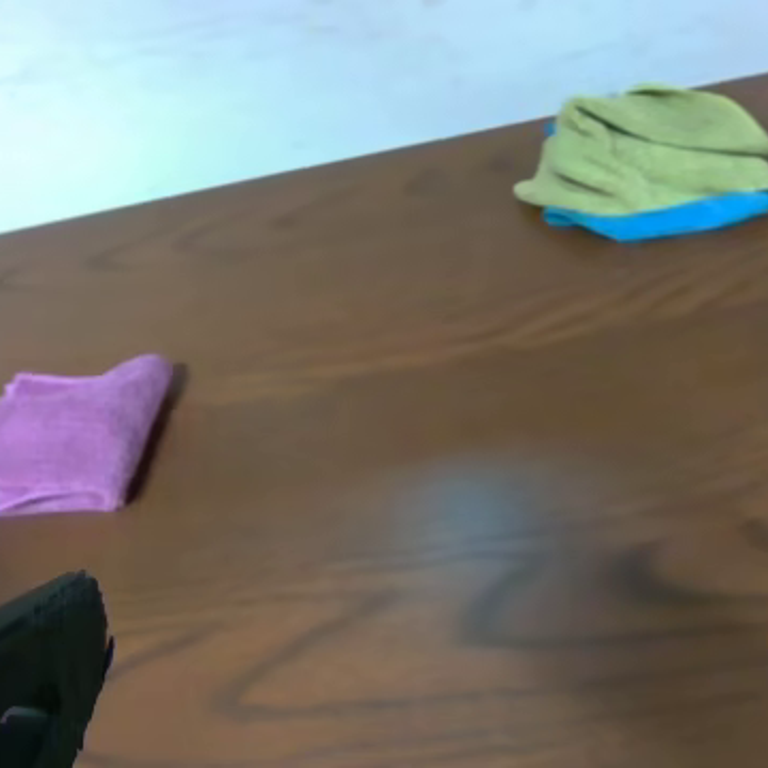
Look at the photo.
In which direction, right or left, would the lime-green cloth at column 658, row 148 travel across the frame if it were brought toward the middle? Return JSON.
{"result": "left"}
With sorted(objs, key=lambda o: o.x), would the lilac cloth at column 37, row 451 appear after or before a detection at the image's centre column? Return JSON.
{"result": "before"}
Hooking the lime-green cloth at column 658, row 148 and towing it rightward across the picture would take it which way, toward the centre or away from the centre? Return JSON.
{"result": "away from the centre"}
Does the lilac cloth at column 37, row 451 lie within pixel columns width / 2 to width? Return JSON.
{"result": "no"}
